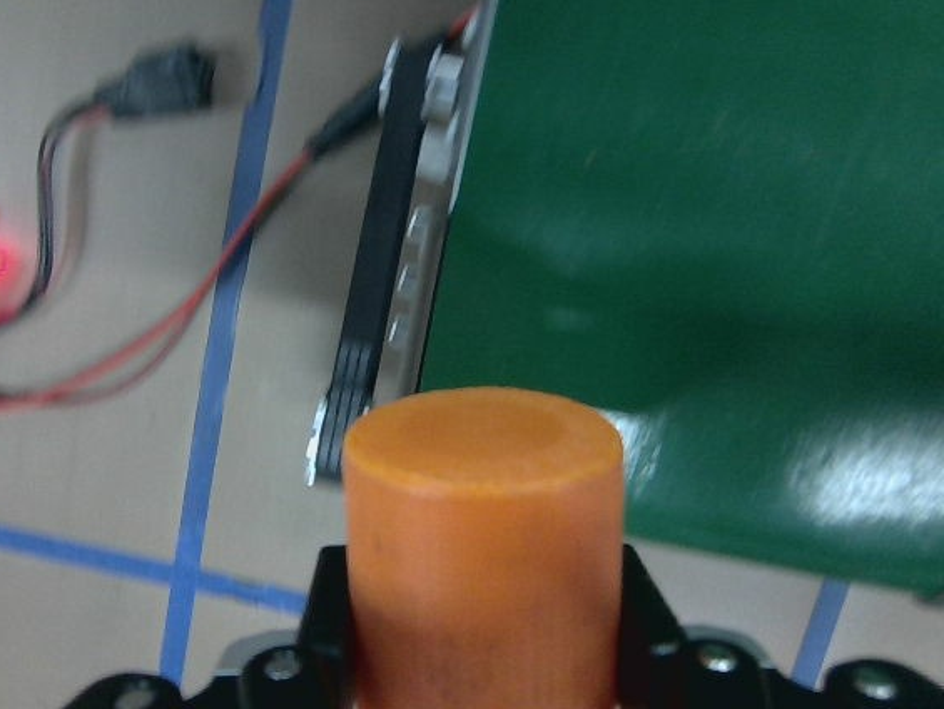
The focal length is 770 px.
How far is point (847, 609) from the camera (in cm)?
28.5
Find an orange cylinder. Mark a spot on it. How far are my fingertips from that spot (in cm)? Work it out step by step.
Where the fingertips would meet: at (474, 588), depth ≈ 16.0 cm
Orange cylinder: at (485, 492), depth ≈ 11.6 cm
Ahead = object depth - fingertip depth = 11.6 - 16.0 = -4.4 cm
Right of the fingertips ≈ -0.2 cm
Down from the fingertips ≈ -3.0 cm
Distance = sqrt(ahead^2 + right^2 + down^2) = sqrt((-4.4)^2 + (-0.2)^2 + (-3.0)^2) = 5.3 cm
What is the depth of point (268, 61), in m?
0.27
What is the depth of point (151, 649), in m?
0.31
